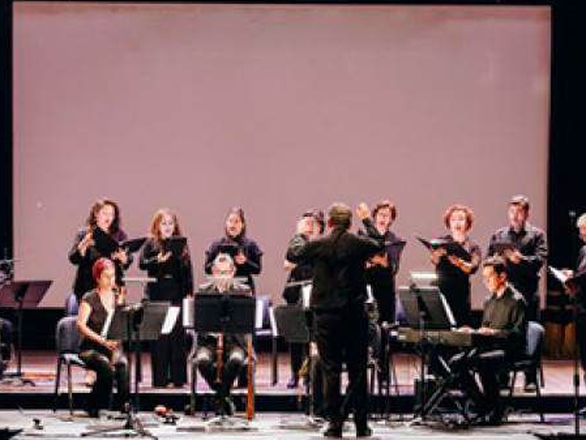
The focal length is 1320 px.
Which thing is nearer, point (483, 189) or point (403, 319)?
point (403, 319)

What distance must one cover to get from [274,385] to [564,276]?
9.12 ft

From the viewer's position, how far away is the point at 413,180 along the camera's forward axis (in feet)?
44.8

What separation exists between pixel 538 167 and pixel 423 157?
120 centimetres

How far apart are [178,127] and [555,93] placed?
389cm

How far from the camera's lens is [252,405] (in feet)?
30.5

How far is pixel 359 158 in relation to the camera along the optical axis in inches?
538

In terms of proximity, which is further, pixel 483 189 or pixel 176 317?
pixel 483 189

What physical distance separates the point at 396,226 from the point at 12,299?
455cm

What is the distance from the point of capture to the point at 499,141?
1369cm

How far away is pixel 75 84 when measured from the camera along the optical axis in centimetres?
1373

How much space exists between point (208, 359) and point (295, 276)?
4.21 feet

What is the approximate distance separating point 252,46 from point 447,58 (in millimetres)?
2009

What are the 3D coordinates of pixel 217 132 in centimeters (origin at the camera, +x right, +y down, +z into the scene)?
(-78, -90, 1369)

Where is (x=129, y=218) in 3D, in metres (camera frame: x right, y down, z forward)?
(-1.69, -0.01, 13.71)

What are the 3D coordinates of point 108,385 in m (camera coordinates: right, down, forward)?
(-1.31, 1.18, 9.41)

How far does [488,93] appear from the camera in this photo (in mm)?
13699

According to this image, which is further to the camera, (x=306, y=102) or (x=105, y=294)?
(x=306, y=102)

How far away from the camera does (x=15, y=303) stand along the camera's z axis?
10.5 meters

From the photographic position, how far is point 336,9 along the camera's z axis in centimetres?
1374

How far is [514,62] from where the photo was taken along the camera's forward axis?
13.7 meters
